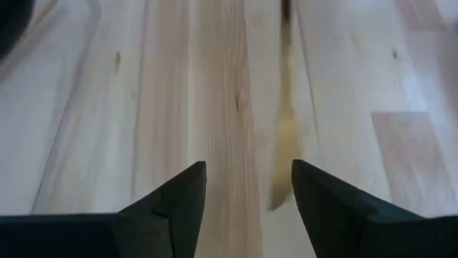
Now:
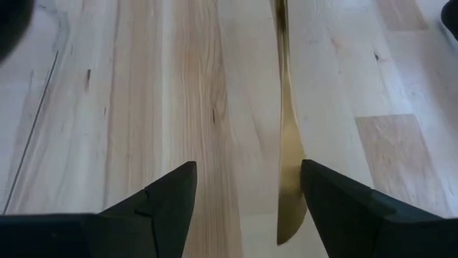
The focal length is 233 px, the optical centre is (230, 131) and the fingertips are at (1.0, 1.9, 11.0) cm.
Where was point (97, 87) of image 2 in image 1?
[126, 70]
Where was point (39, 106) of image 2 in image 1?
[71, 87]
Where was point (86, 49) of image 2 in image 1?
[115, 34]
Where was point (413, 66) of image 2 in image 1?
[430, 66]
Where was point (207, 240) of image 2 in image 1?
[228, 227]
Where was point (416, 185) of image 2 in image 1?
[426, 180]
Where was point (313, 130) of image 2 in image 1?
[331, 123]
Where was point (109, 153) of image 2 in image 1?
[137, 138]
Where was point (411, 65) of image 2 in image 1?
[427, 65]
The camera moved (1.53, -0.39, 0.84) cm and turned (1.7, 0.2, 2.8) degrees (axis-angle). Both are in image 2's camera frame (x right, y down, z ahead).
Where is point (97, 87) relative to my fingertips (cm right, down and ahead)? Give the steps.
In image 1: (126, 70)
Lens distortion: small
Corrected for the turn = (126, 70) rotated by (-1.7, -0.2, -2.8) degrees = (123, 82)
Parallax in x = 123 - 97 = 26 px
Pixels from centre = 123 - 230 = -107 px
Depth = (focal length * move right - pixels from centre * move ahead) / parallax = (233 * 1.53 - (-107) * 0.84) / 26 = (356.49 - (-89.88)) / 26 = 446.37 / 26 = 17.2 cm
Right of the camera = (x - centre x) * depth / focal length = (97 - 230) * 17.2 / 233 = -9.8 cm
Down from the camera = (y - centre y) * depth / focal length = (87 - 131) * 17.2 / 233 = -3.2 cm
From the fingertips = (right, down, depth) - fingertips = (-9.8, -3.2, 17.2) - (1.0, 1.9, 11.0) = (-10.8, -5.1, 6.2) cm
Between the fingers? no
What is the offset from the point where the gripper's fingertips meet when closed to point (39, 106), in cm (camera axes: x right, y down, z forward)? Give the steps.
In image 1: (71, 87)
Lens distortion: small
Corrected for the turn = (71, 87) rotated by (-1.7, -0.2, -2.8) degrees = (69, 102)
Parallax in x = 69 - 39 = 30 px
Pixels from centre = 69 - 230 = -161 px
Depth = (focal length * move right - pixels from centre * move ahead) / parallax = (233 * 1.53 - (-161) * 0.84) / 30 = (356.49 - (-135.24)) / 30 = 491.73 / 30 = 16.4 cm
Right of the camera ≈ -13.7 cm
Down from the camera ≈ -1.8 cm
From the fingertips = (right, down, depth) - fingertips = (-13.7, -1.8, 16.4) - (1.0, 1.9, 11.0) = (-14.7, -3.7, 5.4) cm
Between the fingers? no
